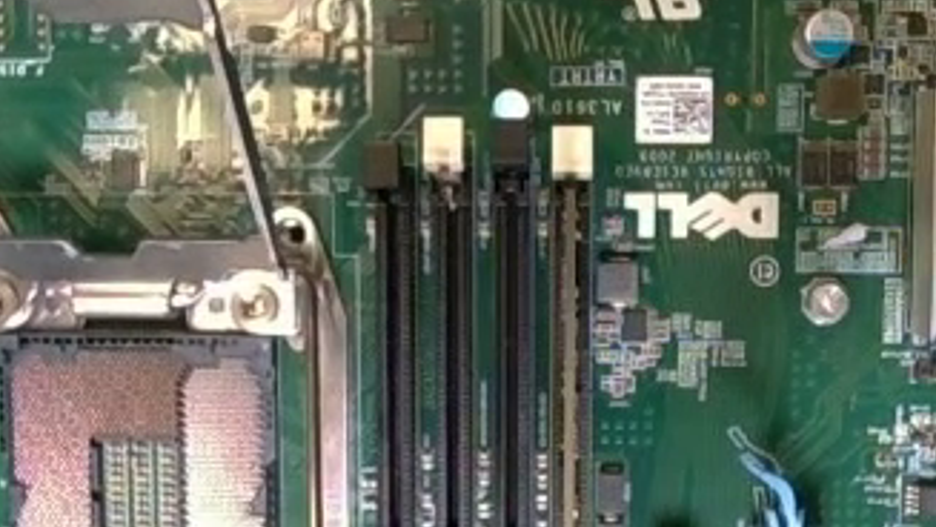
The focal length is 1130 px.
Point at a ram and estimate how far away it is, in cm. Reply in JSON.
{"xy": [571, 448], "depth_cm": 19.8}
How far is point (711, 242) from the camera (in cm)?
19.6
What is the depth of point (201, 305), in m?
0.20
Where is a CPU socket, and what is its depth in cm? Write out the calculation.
Pixel: (135, 488)
Endpoints: (13, 498), (273, 492)
Size in pixels = sqrt((273 - 13)^2 + (498 - 492)^2) = 260 px
Actual size: about 4.9 cm
Depth = focal length * actual size / size in pixels = 1130 * 4.9 / 260 = 21.3 cm
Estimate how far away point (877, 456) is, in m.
0.20
